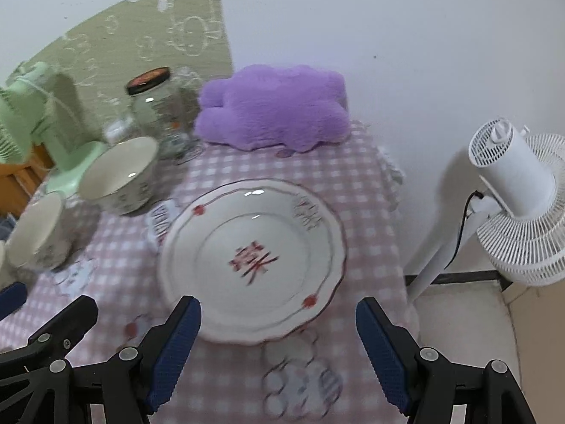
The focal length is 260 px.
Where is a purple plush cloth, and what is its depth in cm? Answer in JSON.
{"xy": [264, 106], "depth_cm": 32.3}
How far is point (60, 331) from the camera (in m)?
0.085
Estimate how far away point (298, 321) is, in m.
0.192
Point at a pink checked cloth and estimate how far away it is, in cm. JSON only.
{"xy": [295, 415], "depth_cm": 17.3}
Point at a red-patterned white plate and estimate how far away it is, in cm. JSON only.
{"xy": [259, 249], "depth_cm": 26.5}
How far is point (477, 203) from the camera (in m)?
0.345
